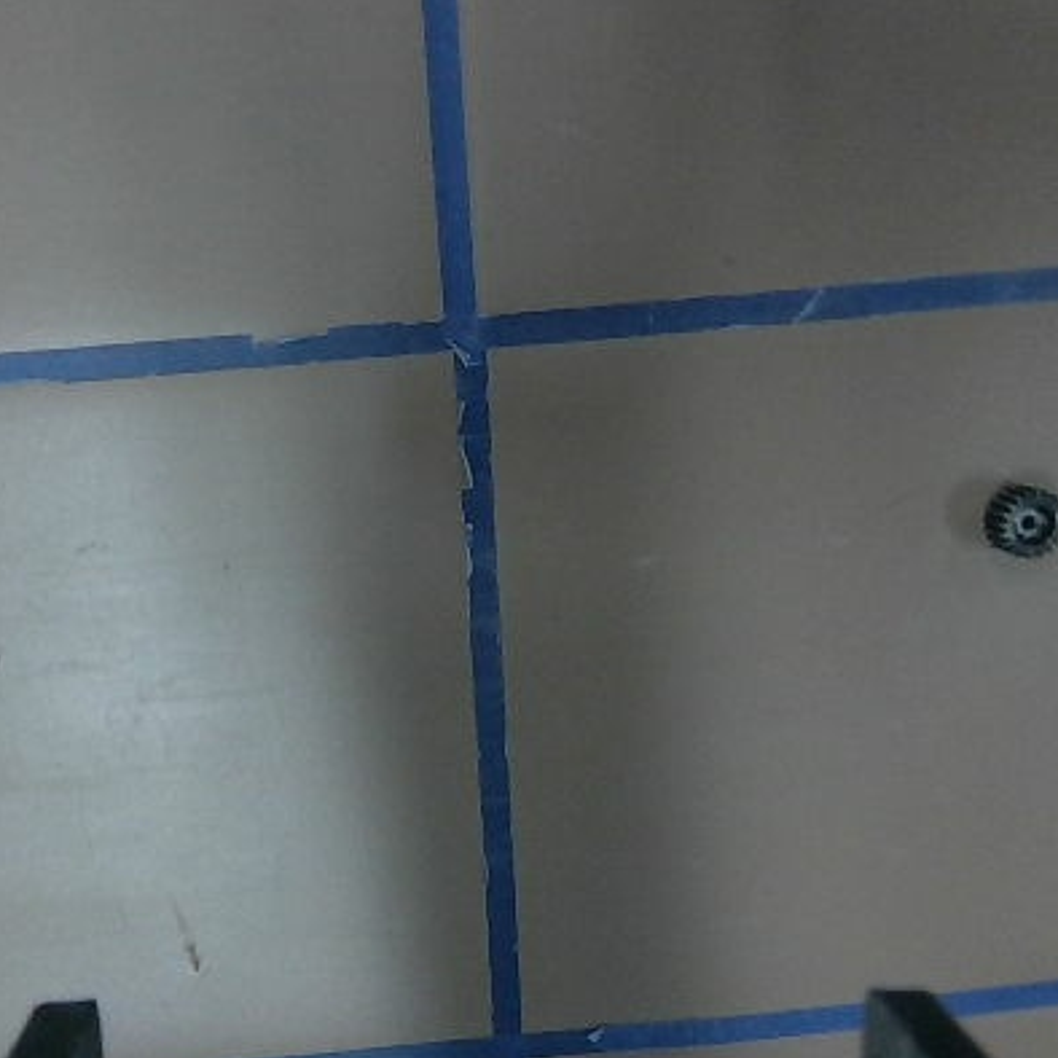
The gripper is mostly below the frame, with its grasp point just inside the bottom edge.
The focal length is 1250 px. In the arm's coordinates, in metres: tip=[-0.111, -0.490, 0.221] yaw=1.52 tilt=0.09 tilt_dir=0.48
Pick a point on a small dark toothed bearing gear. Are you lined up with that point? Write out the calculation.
Small dark toothed bearing gear: at (1024, 514)
Where the gripper would land: (388, 618)
Gap right in the picture ≈ 0.197 m
Gap up in the picture ≈ 0.029 m
Picture right, in the arm's axes = (cos(yaw), sin(yaw)) = (cos(1.52), sin(1.52)) = (0.051, 0.999)
Picture up, in the arm's axes = (-sin(yaw), cos(yaw)) = (-0.999, 0.051)
Move = gap right × picture right + gap up × picture up = 0.197 × (0.051, 0.999) + 0.029 × (-0.999, 0.051) = (-0.019, 0.198) m
New position = tip + move = (-0.111, -0.490) + (-0.019, 0.198) = (-0.130, -0.292) m
Distance to move = √((-0.019)² + 0.198²) = 0.199 m
Lined up (within 0.02 m)? 0.199 ≥ 0.02, so no
